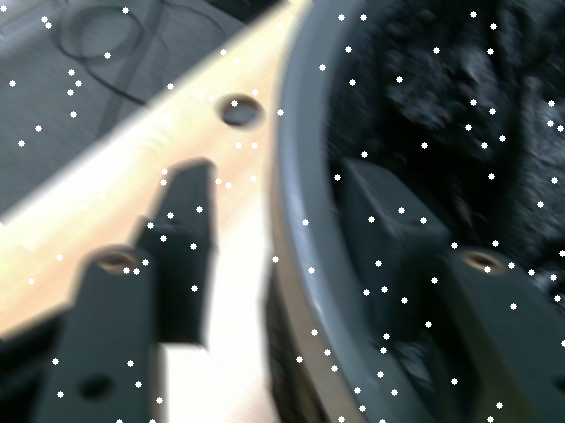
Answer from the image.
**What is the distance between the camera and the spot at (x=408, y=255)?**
7.4 cm

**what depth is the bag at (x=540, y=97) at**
17.8 cm

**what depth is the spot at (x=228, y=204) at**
41.0 cm

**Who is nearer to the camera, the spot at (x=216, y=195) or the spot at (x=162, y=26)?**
the spot at (x=216, y=195)

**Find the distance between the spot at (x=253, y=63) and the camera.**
51.5 cm

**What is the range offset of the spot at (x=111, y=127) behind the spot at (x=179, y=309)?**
117.1 cm

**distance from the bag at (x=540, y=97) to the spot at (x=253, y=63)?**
38.9 cm

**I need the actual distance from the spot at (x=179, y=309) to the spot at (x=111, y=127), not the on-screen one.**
130.6 cm

